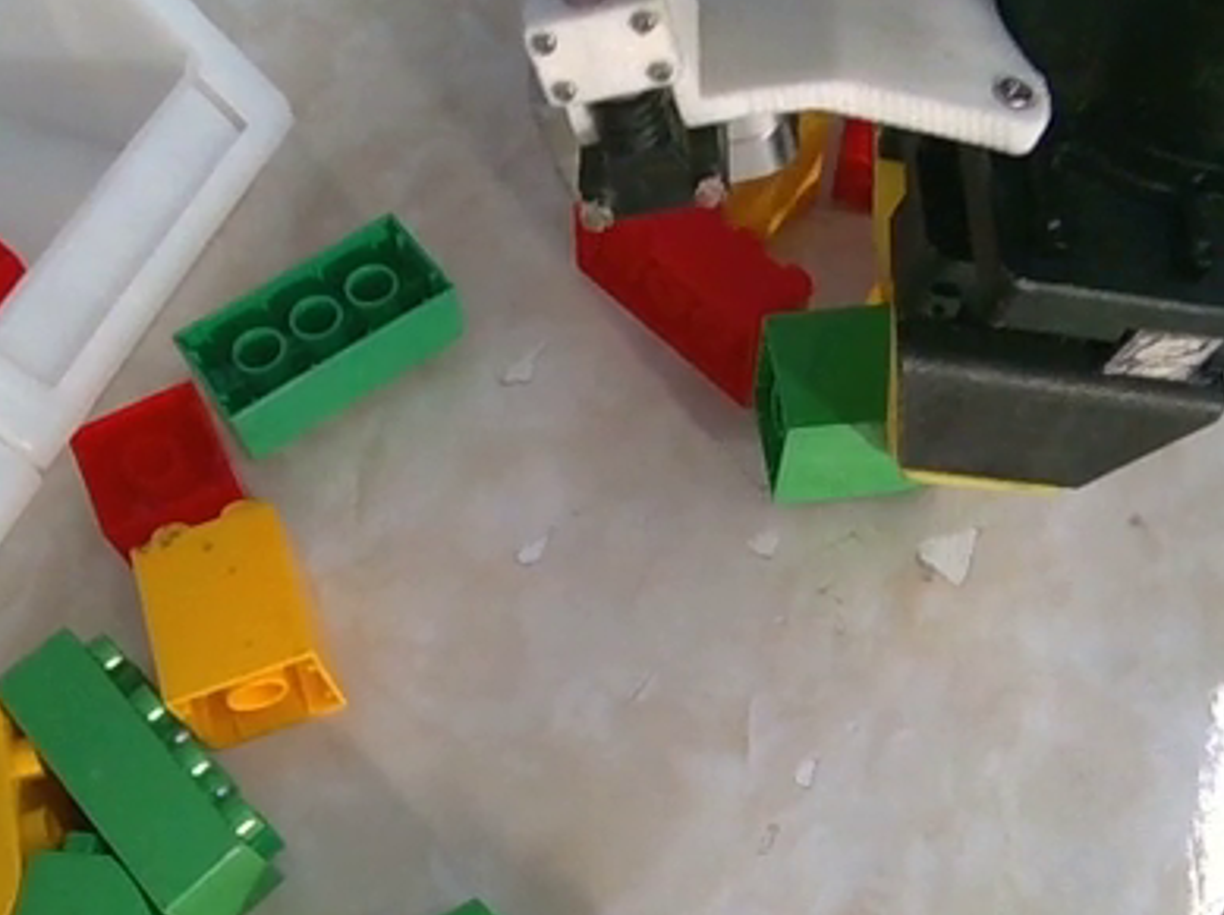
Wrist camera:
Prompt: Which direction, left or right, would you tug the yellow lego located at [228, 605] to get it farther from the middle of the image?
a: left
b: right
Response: a

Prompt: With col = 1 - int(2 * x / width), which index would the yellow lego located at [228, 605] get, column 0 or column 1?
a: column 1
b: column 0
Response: a

